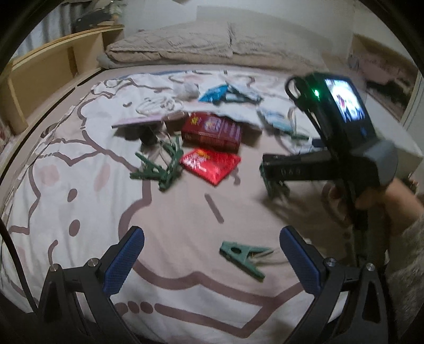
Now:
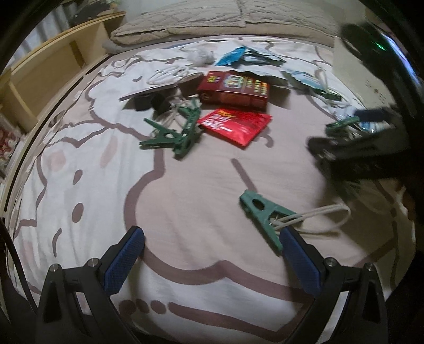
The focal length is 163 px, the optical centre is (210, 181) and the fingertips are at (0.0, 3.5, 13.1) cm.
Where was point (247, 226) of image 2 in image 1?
[216, 247]
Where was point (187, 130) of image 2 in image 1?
[171, 167]
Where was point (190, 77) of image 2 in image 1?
[176, 116]
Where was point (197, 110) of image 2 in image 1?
[180, 152]
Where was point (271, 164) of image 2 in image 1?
[236, 200]
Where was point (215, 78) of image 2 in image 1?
[197, 119]
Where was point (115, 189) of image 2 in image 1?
[109, 212]
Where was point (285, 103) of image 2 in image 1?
[255, 143]
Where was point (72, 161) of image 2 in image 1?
[66, 178]
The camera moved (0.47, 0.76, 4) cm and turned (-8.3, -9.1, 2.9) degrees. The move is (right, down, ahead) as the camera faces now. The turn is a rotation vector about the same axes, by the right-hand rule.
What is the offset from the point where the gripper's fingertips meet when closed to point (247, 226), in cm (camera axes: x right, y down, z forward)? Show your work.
Match in image 1: (216, 247)
Lens distortion: small
Without the rotation = (216, 247) rotated by (8.3, 9.1, -2.9) degrees = (244, 221)
Disparity in y = 221 - 226 = -5 px, too small to triangulate
Depth ≈ 11.5 cm
Right of the camera ≈ 2.7 cm
Down from the camera ≈ 3.3 cm
From the fingertips = (right, down, depth) - fingertips = (2.7, 3.3, 11.5) - (0.0, 3.5, 13.1) = (2.7, -0.2, -1.6) cm
If I closed now, would that point be between the fingertips? maybe
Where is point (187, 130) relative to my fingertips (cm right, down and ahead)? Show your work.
Match in image 1: (171, 167)
Lens distortion: too large to triangulate
Depth ≈ 15.1 cm
Right of the camera ≈ -2.3 cm
Down from the camera ≈ -5.0 cm
From the fingertips = (right, down, depth) - fingertips = (-2.3, -5.0, 15.1) - (0.0, 3.5, 13.1) = (-2.3, -8.5, 2.0) cm
If I closed now, would that point be between the fingertips? no
